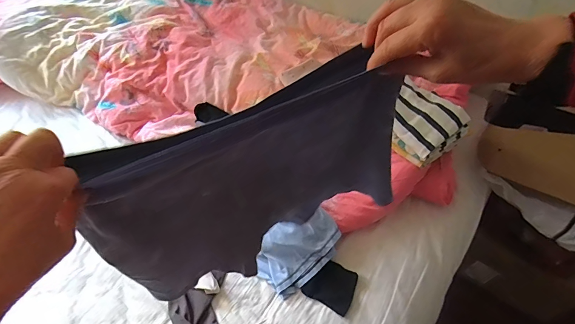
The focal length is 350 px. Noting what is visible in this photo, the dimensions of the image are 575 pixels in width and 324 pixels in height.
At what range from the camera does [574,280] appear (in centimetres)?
97.5

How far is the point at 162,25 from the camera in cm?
118.6

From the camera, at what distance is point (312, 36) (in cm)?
115.9

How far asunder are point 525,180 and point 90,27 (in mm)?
1438

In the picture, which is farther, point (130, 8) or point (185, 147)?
point (130, 8)

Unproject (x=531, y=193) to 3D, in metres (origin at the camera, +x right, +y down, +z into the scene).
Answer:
(0.620, 0.079, 0.879)

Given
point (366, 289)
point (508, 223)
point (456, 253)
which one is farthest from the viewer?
point (508, 223)

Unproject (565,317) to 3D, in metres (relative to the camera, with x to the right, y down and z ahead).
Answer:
(0.861, 0.480, 1.072)

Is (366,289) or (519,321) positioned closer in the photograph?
(366,289)

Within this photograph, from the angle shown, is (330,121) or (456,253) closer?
(330,121)

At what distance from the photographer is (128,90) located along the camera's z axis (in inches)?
43.86

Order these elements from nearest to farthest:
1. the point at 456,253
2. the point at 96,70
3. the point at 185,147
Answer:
1. the point at 185,147
2. the point at 456,253
3. the point at 96,70

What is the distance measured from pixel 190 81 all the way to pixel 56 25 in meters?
0.581

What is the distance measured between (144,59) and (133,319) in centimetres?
77.7

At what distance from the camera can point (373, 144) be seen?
1.396 ft

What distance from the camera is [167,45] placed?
1.127 metres

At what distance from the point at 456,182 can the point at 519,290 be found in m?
0.543

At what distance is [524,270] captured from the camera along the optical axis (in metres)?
1.087

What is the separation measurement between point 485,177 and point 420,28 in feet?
2.660

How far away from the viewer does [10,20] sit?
1205mm

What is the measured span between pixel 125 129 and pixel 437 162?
3.124 feet

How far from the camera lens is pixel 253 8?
1.221m

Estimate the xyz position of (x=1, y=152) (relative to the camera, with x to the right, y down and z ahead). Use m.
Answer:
(-0.197, -0.006, 0.239)
